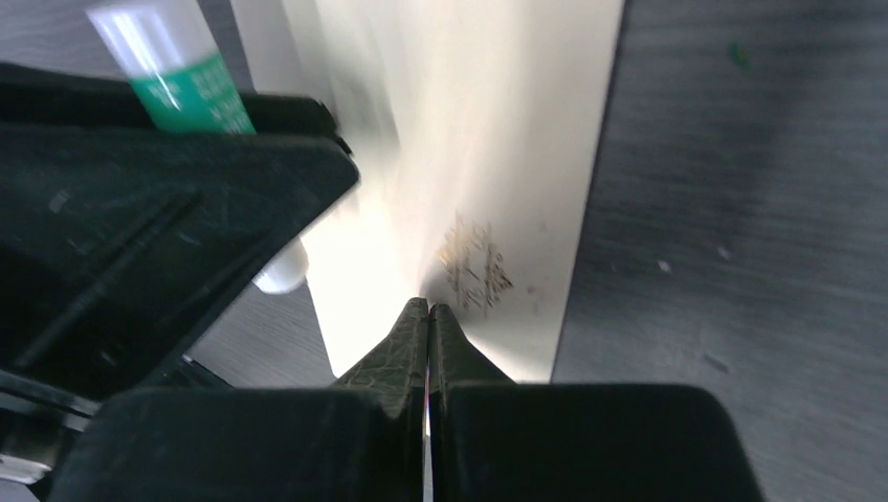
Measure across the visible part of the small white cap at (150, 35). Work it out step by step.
Actual span ≈ 1.9 cm
Opposite edges: (106, 44), (206, 24)
Span in the image = √((206 - 106)² + (44 - 24)²) = 102 px
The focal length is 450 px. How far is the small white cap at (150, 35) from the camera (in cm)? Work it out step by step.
Depth = focal length · actual span / span in the image = 450 · 1.9 / 102 = 8.4 cm
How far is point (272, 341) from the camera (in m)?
0.268
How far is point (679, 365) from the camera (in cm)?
10.8
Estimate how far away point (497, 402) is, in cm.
3.3
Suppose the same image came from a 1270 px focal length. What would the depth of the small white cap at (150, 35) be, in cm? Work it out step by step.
Depth = focal length · actual span / span in the image = 1270 · 1.9 / 102 = 23.7 cm
